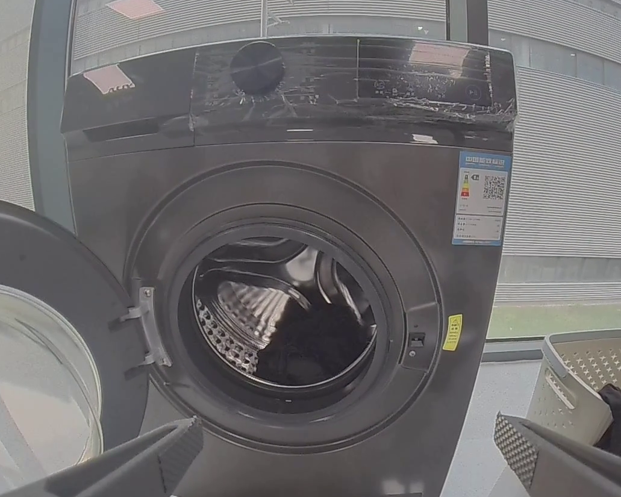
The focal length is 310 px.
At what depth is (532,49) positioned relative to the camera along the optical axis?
77.0 centimetres

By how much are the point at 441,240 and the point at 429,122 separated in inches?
5.41

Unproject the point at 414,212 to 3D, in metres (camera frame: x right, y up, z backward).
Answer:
(0.120, 0.042, -0.349)

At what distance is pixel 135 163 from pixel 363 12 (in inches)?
35.52

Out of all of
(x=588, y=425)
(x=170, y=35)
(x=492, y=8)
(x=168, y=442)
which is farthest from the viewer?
(x=170, y=35)

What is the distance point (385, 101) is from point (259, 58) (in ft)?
0.479

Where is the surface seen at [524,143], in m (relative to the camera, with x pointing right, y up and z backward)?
(0.702, 0.362, -0.870)

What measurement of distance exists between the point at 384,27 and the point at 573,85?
68.9 cm

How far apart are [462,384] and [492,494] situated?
0.440 metres

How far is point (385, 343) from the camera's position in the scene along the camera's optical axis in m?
0.404

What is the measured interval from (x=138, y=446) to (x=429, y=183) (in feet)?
1.142

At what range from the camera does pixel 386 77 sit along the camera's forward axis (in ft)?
1.020

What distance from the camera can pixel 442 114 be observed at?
0.308m

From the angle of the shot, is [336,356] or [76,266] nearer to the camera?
[76,266]

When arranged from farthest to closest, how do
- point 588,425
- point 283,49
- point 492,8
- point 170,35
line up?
point 170,35 → point 492,8 → point 588,425 → point 283,49

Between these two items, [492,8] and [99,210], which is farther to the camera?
[492,8]

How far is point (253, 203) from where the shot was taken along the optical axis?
380 millimetres

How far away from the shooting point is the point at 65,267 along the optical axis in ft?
1.045

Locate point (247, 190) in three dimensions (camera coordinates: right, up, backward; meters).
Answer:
(-0.077, 0.070, -0.373)

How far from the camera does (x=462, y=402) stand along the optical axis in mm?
411

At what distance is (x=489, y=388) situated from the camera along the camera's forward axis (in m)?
0.891

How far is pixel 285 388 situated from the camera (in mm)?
529

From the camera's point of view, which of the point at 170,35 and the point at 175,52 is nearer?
the point at 175,52
